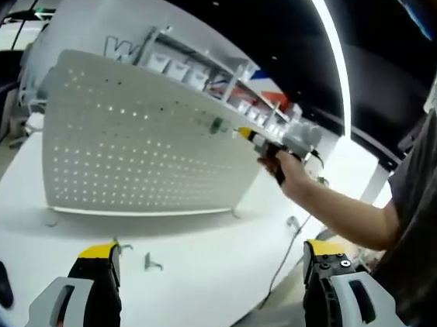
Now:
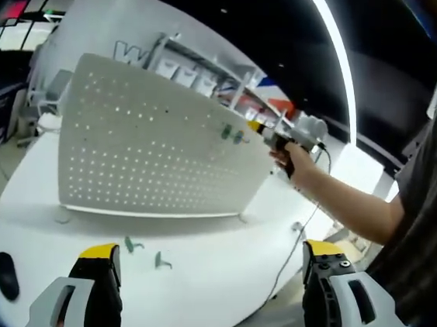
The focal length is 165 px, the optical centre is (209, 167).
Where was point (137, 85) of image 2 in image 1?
[120, 79]
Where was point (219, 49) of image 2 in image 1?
[211, 42]
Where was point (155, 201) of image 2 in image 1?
[144, 200]
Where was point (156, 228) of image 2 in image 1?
[146, 228]
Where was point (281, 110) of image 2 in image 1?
[274, 103]
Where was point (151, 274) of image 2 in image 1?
[142, 277]
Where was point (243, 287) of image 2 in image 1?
[237, 287]
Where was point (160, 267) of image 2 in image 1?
[150, 269]
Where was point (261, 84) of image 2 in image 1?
[255, 76]
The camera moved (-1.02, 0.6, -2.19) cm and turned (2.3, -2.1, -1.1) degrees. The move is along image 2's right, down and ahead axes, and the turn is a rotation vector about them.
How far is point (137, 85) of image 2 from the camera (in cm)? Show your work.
In image 1: (120, 79)
Lens distortion: too large to triangulate
Depth ≈ 26.9 cm
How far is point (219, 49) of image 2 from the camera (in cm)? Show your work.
In image 1: (211, 42)
Lens distortion: too large to triangulate
Depth ≈ 251.5 cm
